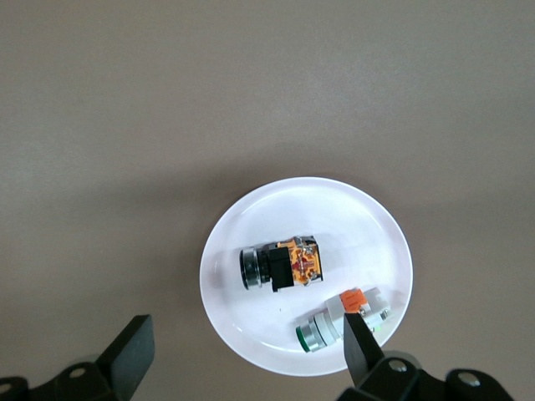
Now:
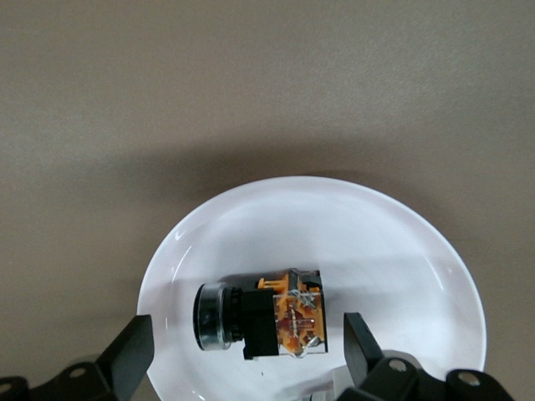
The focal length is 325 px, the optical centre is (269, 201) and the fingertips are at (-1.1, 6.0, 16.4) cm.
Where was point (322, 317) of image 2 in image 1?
[318, 259]
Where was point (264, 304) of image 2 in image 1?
[283, 255]
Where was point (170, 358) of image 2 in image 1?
[219, 302]
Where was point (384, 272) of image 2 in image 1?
[352, 232]
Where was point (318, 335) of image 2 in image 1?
[317, 271]
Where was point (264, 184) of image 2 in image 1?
[274, 184]
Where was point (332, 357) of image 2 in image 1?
[326, 285]
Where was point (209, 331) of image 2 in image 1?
[251, 275]
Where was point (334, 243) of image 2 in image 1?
[321, 217]
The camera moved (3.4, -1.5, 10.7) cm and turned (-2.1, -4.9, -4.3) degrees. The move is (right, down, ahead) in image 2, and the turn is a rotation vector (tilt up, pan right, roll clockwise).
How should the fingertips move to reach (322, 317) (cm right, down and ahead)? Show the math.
In image 1: (318, 259)
Lens distortion: small
Corrected for the turn = (318, 259) rotated by (2.1, 4.9, 4.3) degrees = (342, 252)
Shift in y = 252 - 317 = -65 px
Pixels from centre = 252 - 201 = 51 px
Depth = (focal length * move down - pixels from centre * move ahead) / shift = (325 * (-1.5) - 51 * 10.7) / (-65) = (-487.5 - 545.7) / (-65) = -1033.2 / (-65) = 15.9 cm
Right of the camera = (x - centre x) * depth / focal length = (322 - 269) * 15.9 / 325 = 2.6 cm
Down from the camera = (y - centre y) * depth / focal length = (317 - 201) * 15.9 / 325 = 5.7 cm
Offset = (right, down, depth) - fingertips = (2.6, 5.7, 15.9) - (-1.1, 6.0, 16.4) = (3.7, -0.3, -0.5) cm
Is that point where the fingertips would close? maybe
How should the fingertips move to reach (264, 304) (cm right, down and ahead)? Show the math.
In image 1: (283, 255)
Lens distortion: small
Corrected for the turn = (283, 255) rotated by (2.1, 4.9, 4.3) degrees = (307, 245)
Shift in y = 245 - 304 = -59 px
Pixels from centre = 245 - 201 = 44 px
Depth = (focal length * move down - pixels from centre * move ahead) / shift = (325 * (-1.5) - 44 * 10.7) / (-59) = (-487.5 - 470.8) / (-59) = -958.3 / (-59) = 16.2 cm
Right of the camera = (x - centre x) * depth / focal length = (264 - 269) * 16.2 / 325 = -0.2 cm
Down from the camera = (y - centre y) * depth / focal length = (304 - 201) * 16.2 / 325 = 5.1 cm
Offset = (right, down, depth) - fingertips = (-0.2, 5.1, 16.2) - (-1.1, 6.0, 16.4) = (0.9, -0.9, -0.2) cm
Is that point where the fingertips would close? yes
